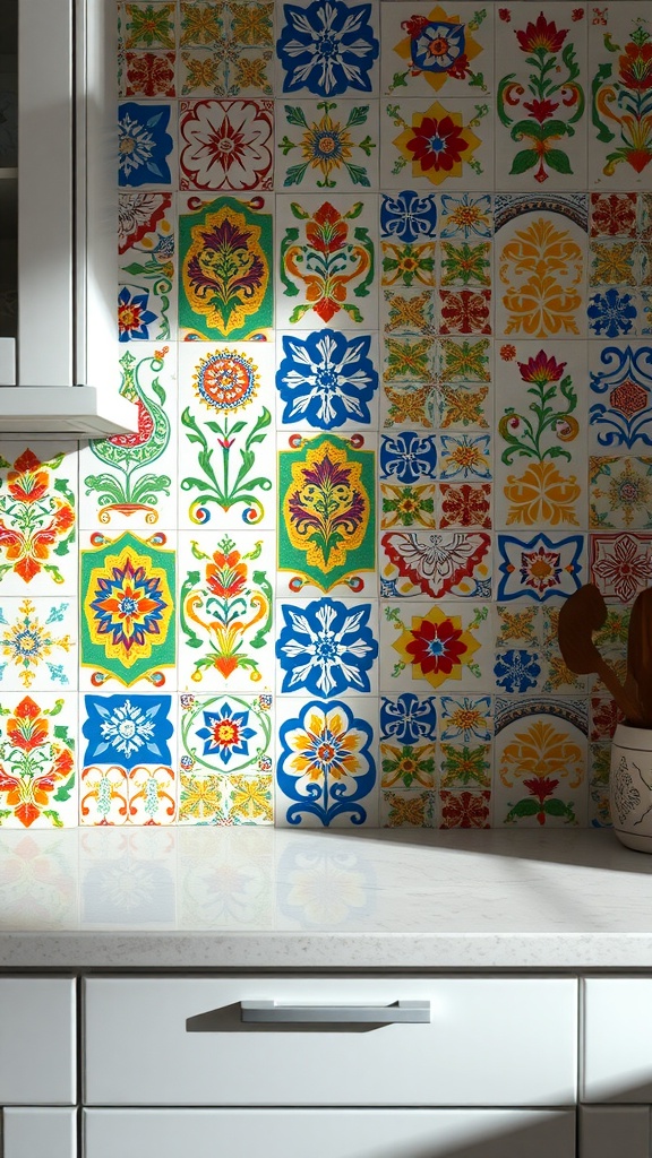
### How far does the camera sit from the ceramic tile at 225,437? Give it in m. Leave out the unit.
1.92

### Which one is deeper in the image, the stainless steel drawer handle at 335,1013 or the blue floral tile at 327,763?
blue floral tile

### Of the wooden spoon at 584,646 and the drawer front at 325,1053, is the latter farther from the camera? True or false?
false

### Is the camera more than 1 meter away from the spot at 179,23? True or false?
true

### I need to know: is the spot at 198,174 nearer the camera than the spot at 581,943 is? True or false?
false

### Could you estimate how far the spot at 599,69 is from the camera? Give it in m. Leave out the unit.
1.91

